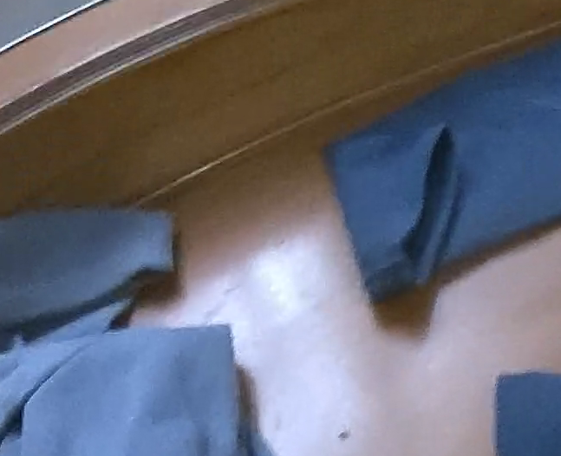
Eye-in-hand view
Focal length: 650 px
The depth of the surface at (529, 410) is 217 millimeters.
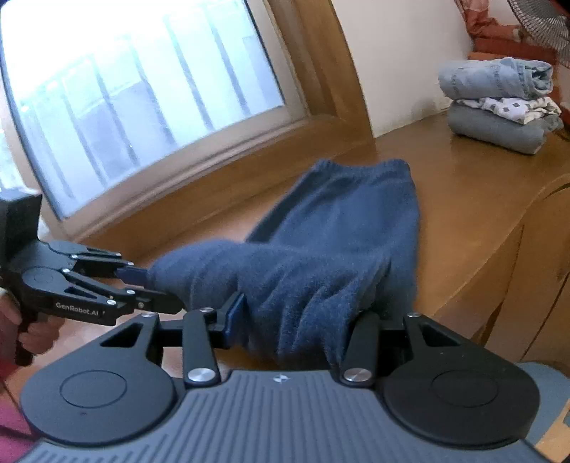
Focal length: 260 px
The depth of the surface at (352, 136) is 574 millimeters.
